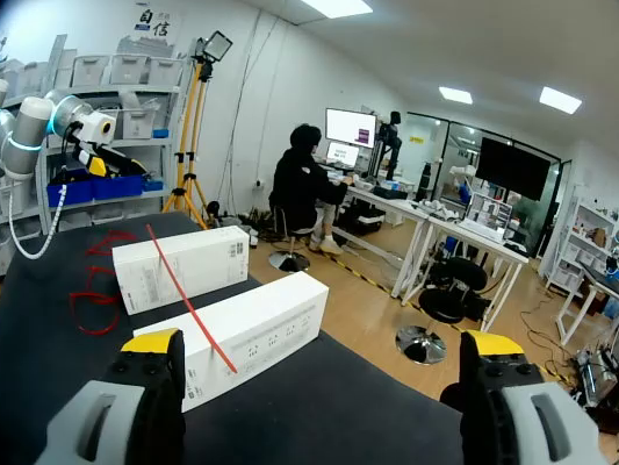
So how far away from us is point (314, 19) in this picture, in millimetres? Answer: 2145 millimetres
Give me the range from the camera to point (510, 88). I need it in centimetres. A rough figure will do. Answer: 209 centimetres
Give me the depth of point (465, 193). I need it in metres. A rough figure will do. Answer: 2.85 metres
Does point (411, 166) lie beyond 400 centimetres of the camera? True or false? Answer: true
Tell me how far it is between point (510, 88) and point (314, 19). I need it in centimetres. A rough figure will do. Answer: 283 centimetres
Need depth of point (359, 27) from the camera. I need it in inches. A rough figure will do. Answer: 85 inches
